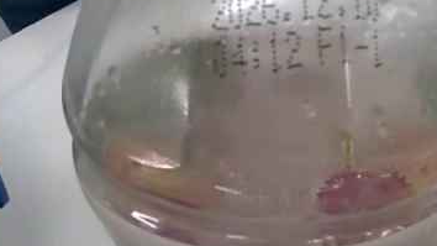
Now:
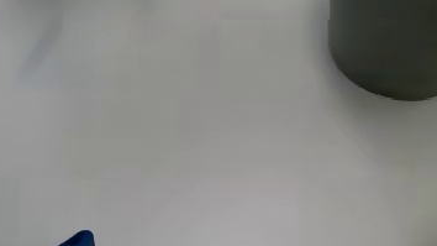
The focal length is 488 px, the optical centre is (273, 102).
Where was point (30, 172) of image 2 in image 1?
out of view
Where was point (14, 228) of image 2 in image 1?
out of view
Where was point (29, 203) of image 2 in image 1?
out of view
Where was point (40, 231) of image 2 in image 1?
out of view
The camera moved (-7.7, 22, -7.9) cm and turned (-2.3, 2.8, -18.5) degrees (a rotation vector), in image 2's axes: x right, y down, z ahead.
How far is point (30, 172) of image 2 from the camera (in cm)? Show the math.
Match in image 1: out of view, so can't triangulate
Depth by eye ≈ 44.4 cm
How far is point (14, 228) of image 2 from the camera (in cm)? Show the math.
Match in image 1: out of view, so can't triangulate
Depth by eye ≈ 41.4 cm
